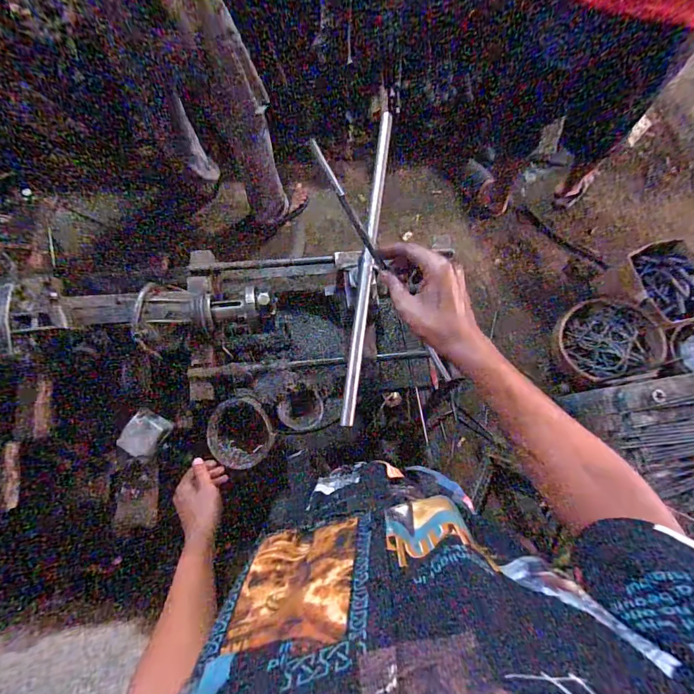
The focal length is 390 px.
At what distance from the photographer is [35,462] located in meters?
0.723

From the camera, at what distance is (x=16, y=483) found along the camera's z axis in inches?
28.38

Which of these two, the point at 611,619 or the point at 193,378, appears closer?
the point at 611,619

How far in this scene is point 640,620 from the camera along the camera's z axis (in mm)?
252

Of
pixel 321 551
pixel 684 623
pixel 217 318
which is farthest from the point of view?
pixel 217 318

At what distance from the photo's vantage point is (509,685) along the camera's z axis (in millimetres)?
180

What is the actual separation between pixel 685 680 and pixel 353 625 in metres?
0.176

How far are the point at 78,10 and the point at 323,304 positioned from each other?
1363 mm

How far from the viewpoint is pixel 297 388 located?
74.7cm

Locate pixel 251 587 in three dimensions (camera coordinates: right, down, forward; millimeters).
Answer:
(-79, 198, 322)

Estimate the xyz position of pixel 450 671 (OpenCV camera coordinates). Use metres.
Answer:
(0.052, 0.162, 0.195)

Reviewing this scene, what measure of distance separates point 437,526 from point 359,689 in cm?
15.1

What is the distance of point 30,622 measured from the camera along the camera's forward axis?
71.6cm

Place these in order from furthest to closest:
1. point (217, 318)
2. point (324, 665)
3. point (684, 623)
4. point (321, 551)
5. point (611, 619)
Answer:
point (217, 318), point (321, 551), point (611, 619), point (684, 623), point (324, 665)

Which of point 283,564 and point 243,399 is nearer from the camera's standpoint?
point 283,564

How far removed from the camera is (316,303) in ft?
2.492

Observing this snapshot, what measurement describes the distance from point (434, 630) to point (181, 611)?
14.70 inches

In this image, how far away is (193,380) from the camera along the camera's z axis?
2.330 ft

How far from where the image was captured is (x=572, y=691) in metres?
0.174

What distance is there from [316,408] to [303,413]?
27mm

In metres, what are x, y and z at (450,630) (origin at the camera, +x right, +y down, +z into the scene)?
(0.059, 0.161, 0.222)

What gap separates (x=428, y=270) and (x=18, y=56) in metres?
2.212

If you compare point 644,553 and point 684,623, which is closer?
point 684,623
